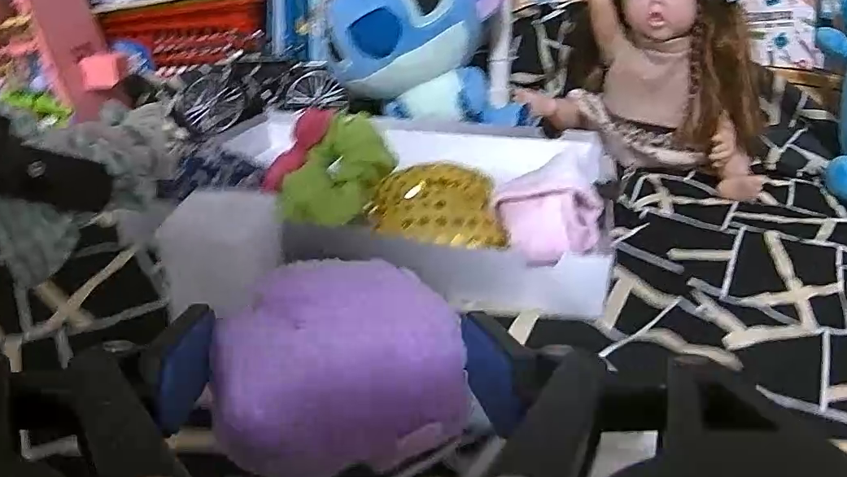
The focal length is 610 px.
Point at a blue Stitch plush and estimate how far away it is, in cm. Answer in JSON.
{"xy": [405, 23], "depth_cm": 49.6}
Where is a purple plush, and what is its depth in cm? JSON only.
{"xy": [342, 368], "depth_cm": 13.2}
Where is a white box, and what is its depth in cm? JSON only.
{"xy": [495, 280], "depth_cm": 29.8}
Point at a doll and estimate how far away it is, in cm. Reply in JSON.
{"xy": [671, 100], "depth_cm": 47.2}
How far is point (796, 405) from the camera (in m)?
0.20
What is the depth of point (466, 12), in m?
0.50
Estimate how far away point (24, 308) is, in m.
0.31
